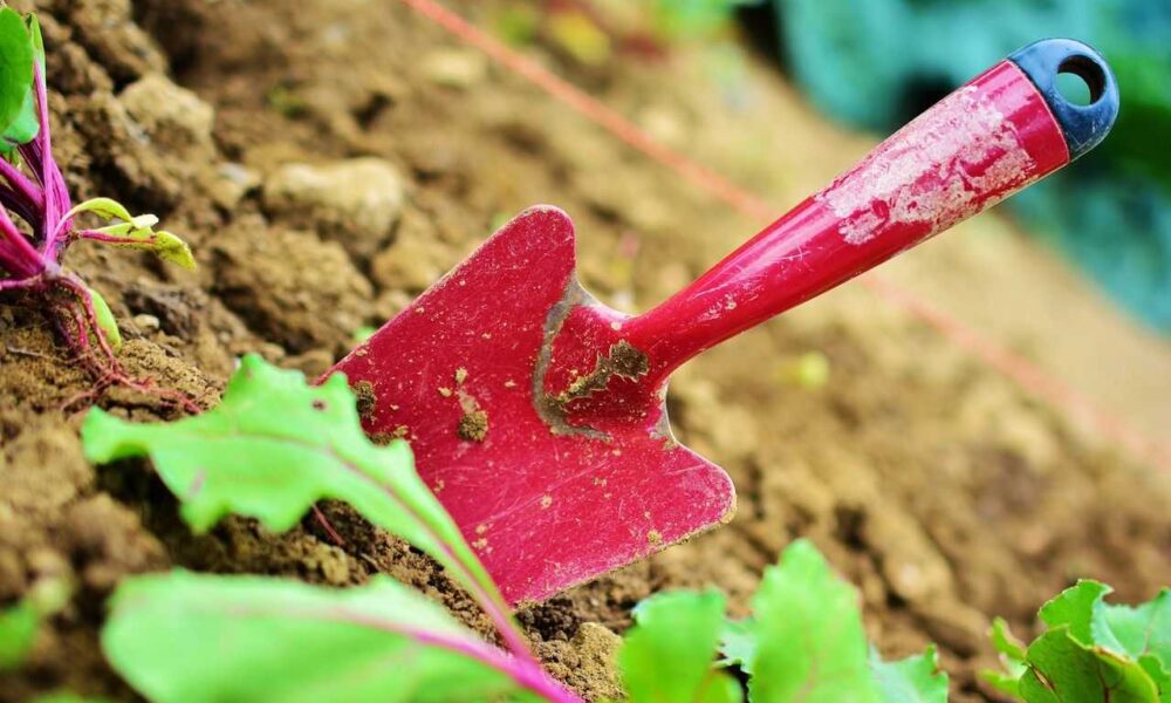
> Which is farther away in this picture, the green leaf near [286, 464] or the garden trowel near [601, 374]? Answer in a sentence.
Of the green leaf near [286, 464] and the garden trowel near [601, 374], the camera is farther from the garden trowel.
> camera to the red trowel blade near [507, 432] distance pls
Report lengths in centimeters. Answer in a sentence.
From the viewpoint of this photo, the red trowel blade near [507, 432] is 37.9 cm away.
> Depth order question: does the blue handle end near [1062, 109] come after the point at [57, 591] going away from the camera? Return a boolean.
True
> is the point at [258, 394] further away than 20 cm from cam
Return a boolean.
True
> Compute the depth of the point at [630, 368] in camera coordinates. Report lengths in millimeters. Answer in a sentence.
Along the camera's viewing axis, the point at [630, 368] is 380 mm out.
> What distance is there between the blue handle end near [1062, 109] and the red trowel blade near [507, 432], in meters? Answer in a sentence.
The estimated distance from the red trowel blade near [507, 432] to the blue handle end near [1062, 109] is 0.157 m.
